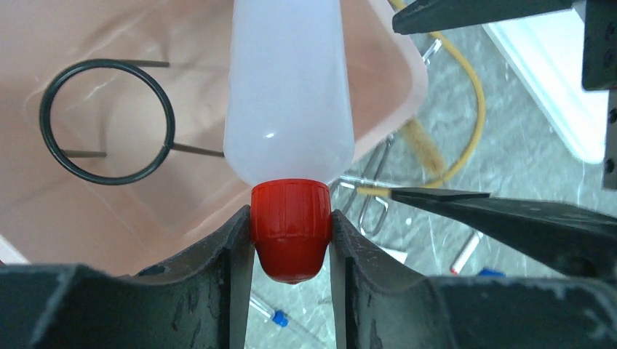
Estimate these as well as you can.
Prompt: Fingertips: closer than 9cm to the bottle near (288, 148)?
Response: Yes.

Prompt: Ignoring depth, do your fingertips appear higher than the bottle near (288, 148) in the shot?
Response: No.

